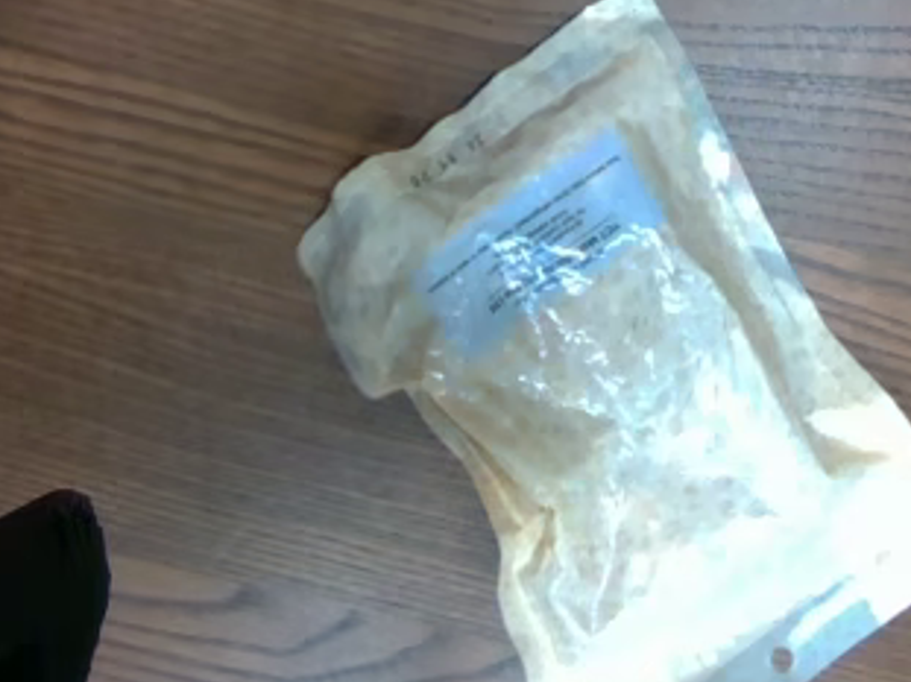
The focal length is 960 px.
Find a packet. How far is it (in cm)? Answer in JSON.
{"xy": [543, 259], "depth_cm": 28.6}
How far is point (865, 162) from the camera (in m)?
0.320
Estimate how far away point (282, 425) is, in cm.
32.7
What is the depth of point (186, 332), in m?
0.322
